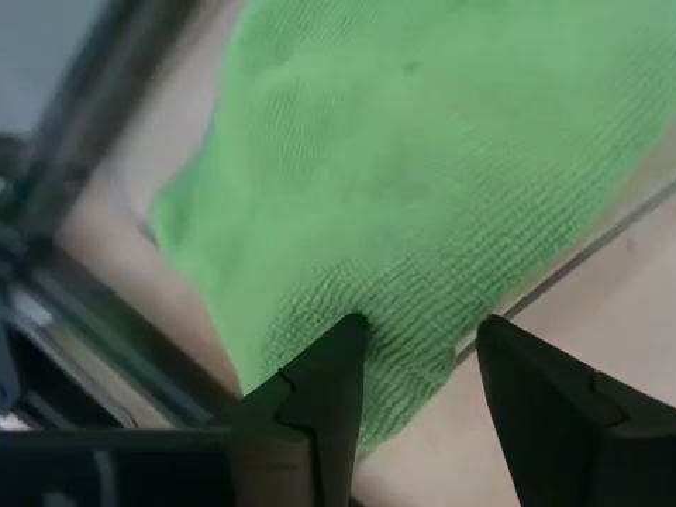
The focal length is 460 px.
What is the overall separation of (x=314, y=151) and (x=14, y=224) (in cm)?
14.3

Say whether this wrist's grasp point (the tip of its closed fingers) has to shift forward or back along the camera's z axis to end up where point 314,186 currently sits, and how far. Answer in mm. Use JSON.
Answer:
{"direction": "forward", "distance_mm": 38}

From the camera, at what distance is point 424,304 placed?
0.114 meters

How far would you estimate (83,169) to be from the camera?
20.8 cm

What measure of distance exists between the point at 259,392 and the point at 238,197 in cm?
10.7

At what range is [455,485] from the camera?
0.670ft

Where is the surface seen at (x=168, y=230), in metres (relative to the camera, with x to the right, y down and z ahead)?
(-0.066, -0.009, 0.186)

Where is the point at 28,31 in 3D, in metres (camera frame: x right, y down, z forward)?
(-0.129, -0.093, 0.204)

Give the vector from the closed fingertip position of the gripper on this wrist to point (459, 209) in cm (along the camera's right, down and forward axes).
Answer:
(1.1, -3.2, 0.8)

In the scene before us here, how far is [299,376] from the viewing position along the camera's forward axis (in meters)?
0.073

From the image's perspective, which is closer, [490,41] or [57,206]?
[490,41]

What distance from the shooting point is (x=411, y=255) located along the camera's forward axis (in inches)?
4.62

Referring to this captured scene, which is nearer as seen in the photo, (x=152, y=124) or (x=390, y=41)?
(x=390, y=41)

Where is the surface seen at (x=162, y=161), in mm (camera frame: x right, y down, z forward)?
(-75, -40, 204)

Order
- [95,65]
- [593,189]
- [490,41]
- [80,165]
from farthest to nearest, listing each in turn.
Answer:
[80,165] > [95,65] > [490,41] > [593,189]

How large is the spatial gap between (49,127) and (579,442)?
216 millimetres

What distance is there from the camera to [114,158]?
20.9 cm

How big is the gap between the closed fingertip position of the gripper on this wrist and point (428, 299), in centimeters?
1.1

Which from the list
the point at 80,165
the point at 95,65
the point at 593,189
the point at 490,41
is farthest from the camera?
the point at 80,165

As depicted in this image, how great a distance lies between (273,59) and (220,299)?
8.5cm

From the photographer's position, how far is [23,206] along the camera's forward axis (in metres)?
0.206

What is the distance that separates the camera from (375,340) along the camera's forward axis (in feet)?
0.385

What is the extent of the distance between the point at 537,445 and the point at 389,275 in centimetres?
5.7

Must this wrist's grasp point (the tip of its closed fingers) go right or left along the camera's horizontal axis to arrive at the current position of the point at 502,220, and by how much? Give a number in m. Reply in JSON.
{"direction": "right", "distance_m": 0.020}

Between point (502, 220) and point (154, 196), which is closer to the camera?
point (502, 220)

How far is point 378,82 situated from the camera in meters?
0.140
